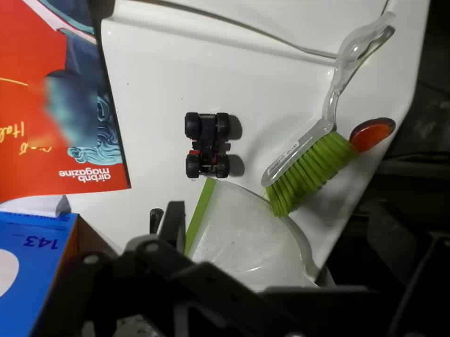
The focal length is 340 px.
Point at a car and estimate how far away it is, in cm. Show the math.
Position in the image: (207, 145)
Edges: (207, 113), (207, 174)
Size in pixels = 174 - 113 = 61 px
Actual size ~ 8.0 cm
Distance from the camera = focal length * actual size / size in pixels = 340 * 8.0 / 61 = 44.6 cm
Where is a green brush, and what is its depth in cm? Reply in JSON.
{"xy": [310, 170], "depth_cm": 45.4}
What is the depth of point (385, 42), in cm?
41.1
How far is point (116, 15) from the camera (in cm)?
38.8
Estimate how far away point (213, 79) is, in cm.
41.3
